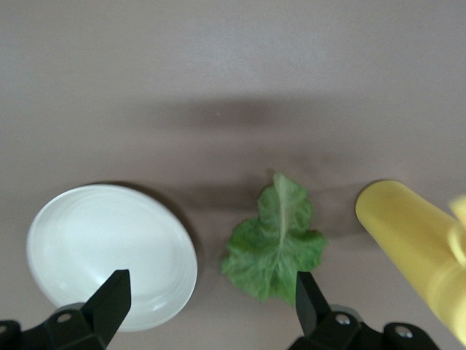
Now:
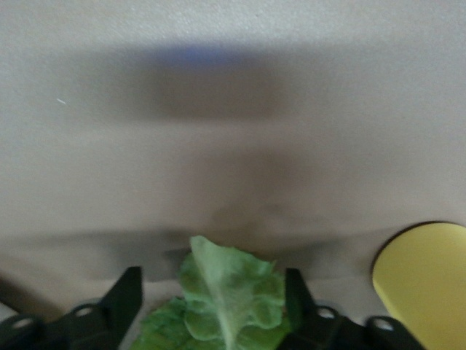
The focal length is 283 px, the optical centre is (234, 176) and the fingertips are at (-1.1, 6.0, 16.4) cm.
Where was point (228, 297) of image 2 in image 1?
[286, 206]
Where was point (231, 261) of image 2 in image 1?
[289, 186]
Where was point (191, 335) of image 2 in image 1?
[262, 233]
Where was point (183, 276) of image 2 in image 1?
[262, 201]
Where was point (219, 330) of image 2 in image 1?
[277, 230]
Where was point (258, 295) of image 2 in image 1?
[298, 210]
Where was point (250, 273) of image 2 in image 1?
[296, 195]
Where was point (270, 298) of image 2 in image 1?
[304, 213]
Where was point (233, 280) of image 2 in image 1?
[289, 196]
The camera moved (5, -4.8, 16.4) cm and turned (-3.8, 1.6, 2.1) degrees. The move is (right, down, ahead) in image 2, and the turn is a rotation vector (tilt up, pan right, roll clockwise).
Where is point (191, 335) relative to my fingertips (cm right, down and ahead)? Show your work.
Match in image 1: (262, 233)
Lens distortion: small
Corrected for the turn = (262, 233) rotated by (3.8, -1.6, -2.1) degrees = (255, 213)
Disparity in y = 213 - 335 = -122 px
Pixels from centre = 213 - 176 = 37 px
Depth = (focal length · move down - pixels from centre · move ahead) / disparity = (283 · (-4.8) - 37 · 16.4) / (-122) = (-1358.4 - 606.8) / (-122) = -1965.2 / (-122) = 16.1 cm
Right of the camera = (x - centre x) · depth / focal length = (191 - 234) · 16.1 / 283 = -2.4 cm
Down from the camera = (y - centre y) · depth / focal length = (335 - 176) · 16.1 / 283 = 9.0 cm
Offset = (right, down, depth) - fingertips = (-2.4, 9.0, 16.1) - (-1.1, 6.0, 16.4) = (-1.3, 3.0, -0.3) cm
Would closing now pinch that exact spot? no
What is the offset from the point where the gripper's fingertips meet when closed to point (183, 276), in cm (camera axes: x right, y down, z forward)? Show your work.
Match in image 1: (262, 201)
Lens distortion: small
Corrected for the turn = (262, 201) rotated by (3.8, -1.6, -2.1) degrees = (255, 181)
Disparity in y = 181 - 276 = -95 px
Pixels from centre = 181 - 176 = 5 px
Depth = (focal length · move down - pixels from centre · move ahead) / disparity = (283 · (-4.8) - 5 · 16.4) / (-95) = (-1358.4 - 82) / (-95) = -1440.4 / (-95) = 15.2 cm
Right of the camera = (x - centre x) · depth / focal length = (183 - 234) · 15.2 / 283 = -2.7 cm
Down from the camera = (y - centre y) · depth / focal length = (276 - 176) · 15.2 / 283 = 5.4 cm
Offset = (right, down, depth) - fingertips = (-2.7, 5.4, 15.2) - (-1.1, 6.0, 16.4) = (-1.6, -0.6, -1.2) cm
Would closing now pinch that exact spot? yes
